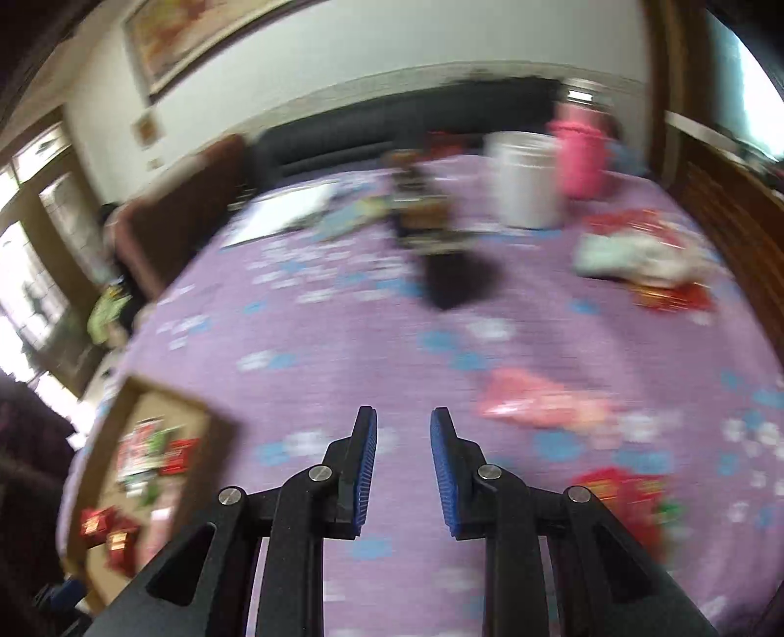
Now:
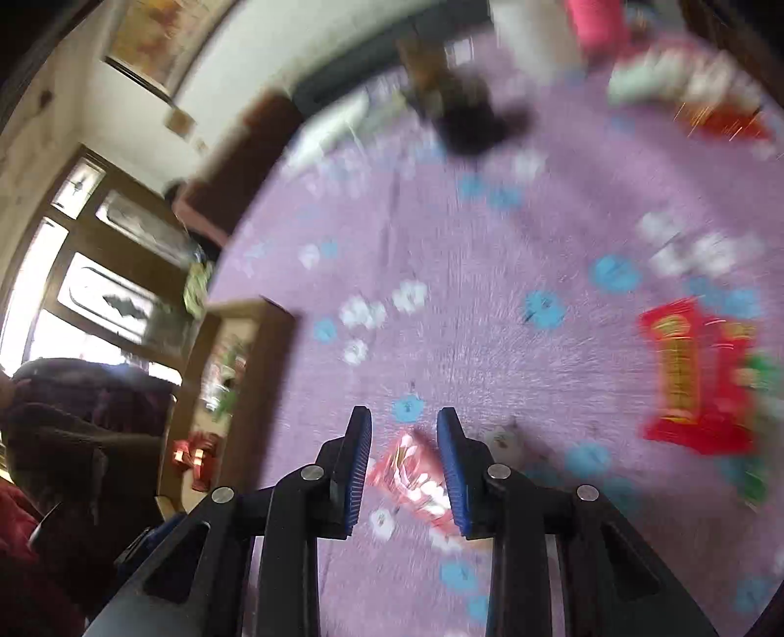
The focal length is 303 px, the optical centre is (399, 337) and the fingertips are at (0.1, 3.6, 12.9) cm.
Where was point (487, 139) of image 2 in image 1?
[460, 293]
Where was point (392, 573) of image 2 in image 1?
out of view
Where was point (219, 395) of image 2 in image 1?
[145, 481]
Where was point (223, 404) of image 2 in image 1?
[148, 492]
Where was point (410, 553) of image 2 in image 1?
out of view
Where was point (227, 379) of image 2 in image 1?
[154, 467]
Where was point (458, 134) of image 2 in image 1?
[434, 277]
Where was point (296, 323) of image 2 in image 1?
[237, 433]
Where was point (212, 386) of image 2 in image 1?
[133, 464]
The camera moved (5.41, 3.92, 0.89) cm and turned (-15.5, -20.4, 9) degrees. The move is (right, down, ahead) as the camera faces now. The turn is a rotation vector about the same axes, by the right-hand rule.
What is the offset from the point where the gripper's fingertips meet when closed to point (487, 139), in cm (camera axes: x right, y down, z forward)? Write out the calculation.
Match in image 1: (460, 293)
Lens distortion: too large to triangulate
Depth by eye: about 20.1 cm
Right of the camera: about 7.2 cm
Down from the camera: about -16.2 cm
From the fingertips = (right, down, depth) - fingertips = (7.2, -16.2, 20.1) - (0.1, 3.6, 12.9) = (7.1, -19.8, 7.2) cm
Is that point where the fingertips would close? no
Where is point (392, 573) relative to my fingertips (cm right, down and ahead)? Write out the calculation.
Match in image 1: out of view, so can't triangulate
Depth by eye: about 12.9 cm
Right of the camera: about -0.4 cm
Down from the camera: about 12.9 cm
From the fingertips = (right, down, depth) - fingertips = (-0.4, 12.9, 12.9) - (0.1, 3.6, 12.9) = (-0.5, 9.3, 0.0) cm
Is that point where the fingertips would close? no
